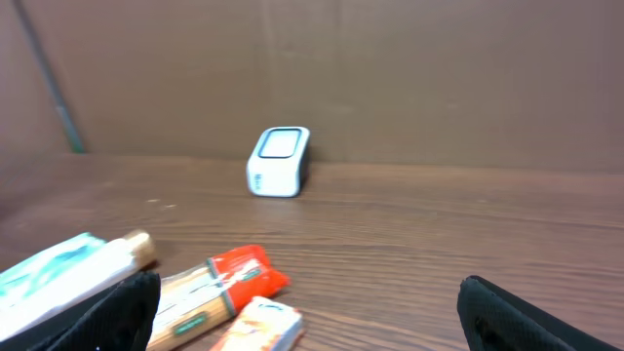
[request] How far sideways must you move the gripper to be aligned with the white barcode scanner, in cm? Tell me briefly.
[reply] I'd say 5.2 centimeters to the left.
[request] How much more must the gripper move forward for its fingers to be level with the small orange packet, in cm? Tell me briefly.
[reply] Still 12.2 centimeters.
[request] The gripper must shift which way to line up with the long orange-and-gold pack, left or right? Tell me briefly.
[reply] It's left for the long orange-and-gold pack.
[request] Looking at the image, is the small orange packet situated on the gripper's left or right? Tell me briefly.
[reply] Pretty sure it's left.
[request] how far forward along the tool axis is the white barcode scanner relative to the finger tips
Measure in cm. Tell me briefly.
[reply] Estimated 42.5 centimeters.
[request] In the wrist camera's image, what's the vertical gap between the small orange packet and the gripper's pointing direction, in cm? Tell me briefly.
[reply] Nudge it 16.4 centimeters down.
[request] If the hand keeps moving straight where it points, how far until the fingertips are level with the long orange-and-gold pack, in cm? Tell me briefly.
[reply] 16.8 centimeters.
